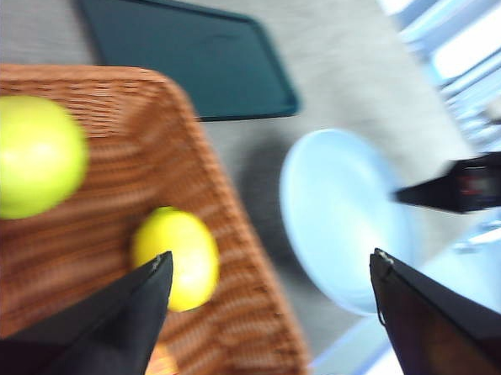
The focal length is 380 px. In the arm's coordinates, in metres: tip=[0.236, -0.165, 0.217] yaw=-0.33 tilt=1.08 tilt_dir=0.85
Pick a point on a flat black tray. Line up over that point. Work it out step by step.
Flat black tray: pixel (187, 59)
Where the gripper would land: (105, 355)
Error right in the image ≈ 0.016 m
Error up in the image ≈ 0.328 m
Image right, in the arm's axes = (cos(yaw), sin(yaw)) = (cos(-0.33), sin(-0.33)) = (0.946, -0.324)
Image up, in the arm's axes = (-sin(yaw), cos(yaw)) = (0.324, 0.946)
Move = error right × image right + error up × image up = 0.016 × (0.946, -0.324) + 0.328 × (0.324, 0.946) = (0.121, 0.305) m
New position = tip + move = (0.236, -0.165) + (0.121, 0.305) = (0.357, 0.140) m
Length of the move = √(0.121² + 0.305²) = 0.328 m
Already lined up (within 0.02 m)? 0.328 ≥ 0.02, so no
